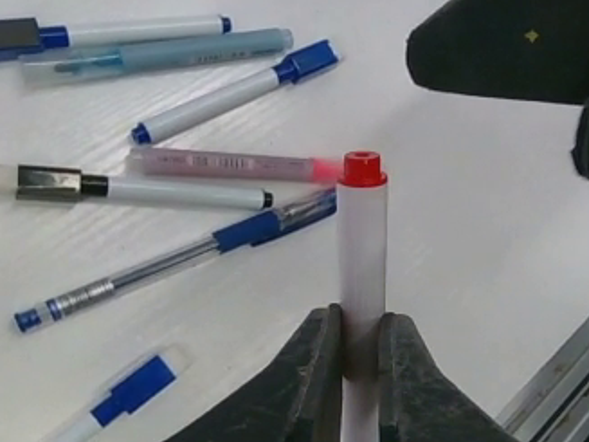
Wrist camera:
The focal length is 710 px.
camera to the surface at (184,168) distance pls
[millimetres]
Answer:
311
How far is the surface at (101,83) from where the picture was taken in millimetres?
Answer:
313
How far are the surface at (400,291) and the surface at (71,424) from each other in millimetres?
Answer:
159
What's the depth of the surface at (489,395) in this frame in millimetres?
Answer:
356
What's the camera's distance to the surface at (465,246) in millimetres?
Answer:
366
